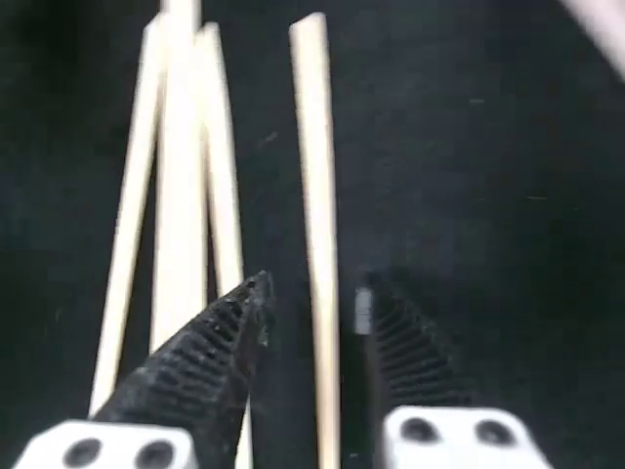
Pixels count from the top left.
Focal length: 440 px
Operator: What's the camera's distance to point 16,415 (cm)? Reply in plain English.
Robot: Seen from the camera, point 16,415 lies at a depth of 14.9 centimetres.
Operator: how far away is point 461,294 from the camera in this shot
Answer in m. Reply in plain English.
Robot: Point 461,294 is at a depth of 0.153 metres.
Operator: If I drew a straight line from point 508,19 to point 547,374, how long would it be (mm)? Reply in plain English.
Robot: distance from point 508,19 to point 547,374 is roughly 123 millimetres
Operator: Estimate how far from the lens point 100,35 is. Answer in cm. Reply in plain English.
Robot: Point 100,35 sits 13.6 centimetres from the camera.
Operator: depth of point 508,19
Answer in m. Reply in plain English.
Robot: Along the camera's viewing axis, point 508,19 is 0.143 metres out.
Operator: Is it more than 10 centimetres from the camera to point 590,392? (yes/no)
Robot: yes
